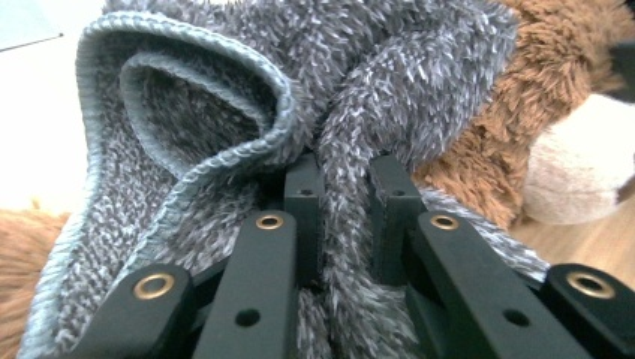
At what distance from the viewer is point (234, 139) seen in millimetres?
105

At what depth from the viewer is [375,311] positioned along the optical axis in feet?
0.246

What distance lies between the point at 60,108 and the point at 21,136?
3.6 centimetres

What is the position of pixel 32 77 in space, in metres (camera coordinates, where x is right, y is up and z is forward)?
(-0.255, 0.092, 0.289)

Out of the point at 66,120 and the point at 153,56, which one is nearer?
the point at 153,56

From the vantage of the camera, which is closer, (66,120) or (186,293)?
(186,293)

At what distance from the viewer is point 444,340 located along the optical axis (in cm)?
6.3

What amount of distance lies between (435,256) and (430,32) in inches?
2.90

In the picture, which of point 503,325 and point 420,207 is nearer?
point 503,325

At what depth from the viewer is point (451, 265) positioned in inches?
2.34

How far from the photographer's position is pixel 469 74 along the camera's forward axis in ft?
0.336

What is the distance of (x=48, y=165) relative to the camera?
0.226m

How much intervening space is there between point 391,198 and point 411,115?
38 mm

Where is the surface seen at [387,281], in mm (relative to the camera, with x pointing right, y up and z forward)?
(17, -26, 82)

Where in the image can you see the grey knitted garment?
[225,96]

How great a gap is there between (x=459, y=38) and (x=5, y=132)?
31.5 centimetres

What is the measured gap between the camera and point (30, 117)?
25.6 cm

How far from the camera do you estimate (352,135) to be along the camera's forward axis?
95mm
